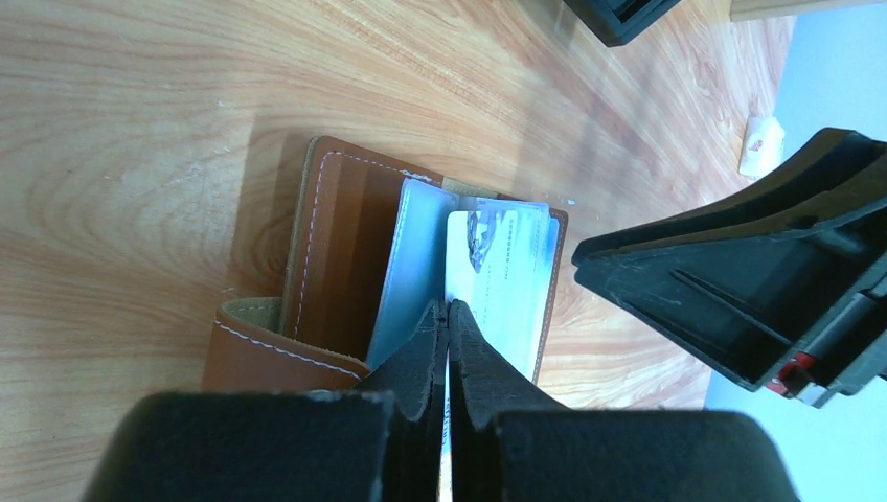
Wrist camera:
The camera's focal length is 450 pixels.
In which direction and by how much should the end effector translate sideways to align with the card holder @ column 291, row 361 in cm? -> 3.5 centimetres left
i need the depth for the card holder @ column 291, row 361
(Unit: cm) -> 10.2 centimetres
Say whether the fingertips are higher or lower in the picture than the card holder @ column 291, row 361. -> higher
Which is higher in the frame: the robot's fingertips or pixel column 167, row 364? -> the robot's fingertips
